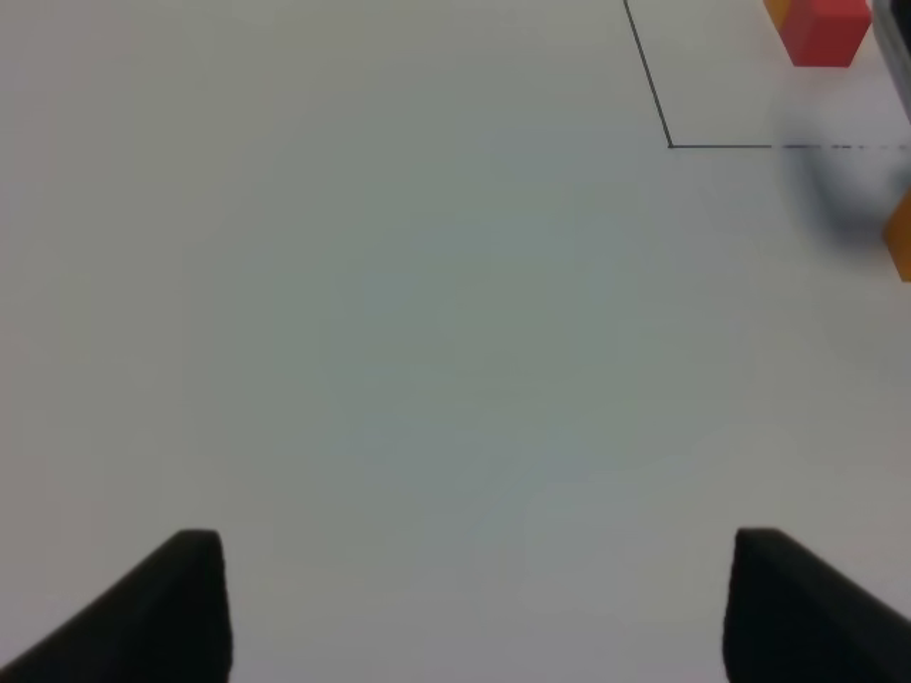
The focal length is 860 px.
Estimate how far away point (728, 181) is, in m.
0.527
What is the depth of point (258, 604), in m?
0.101
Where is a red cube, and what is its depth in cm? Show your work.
Location: (823, 32)
Opposite edges: (780, 33), (864, 33)
Size in pixels = 864 - 780 = 84 px
Actual size ≈ 5.7 cm
Distance from the camera = focal length × actual size / size in pixels = 860 × 5.7 / 84 = 58.4 cm
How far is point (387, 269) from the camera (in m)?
0.458
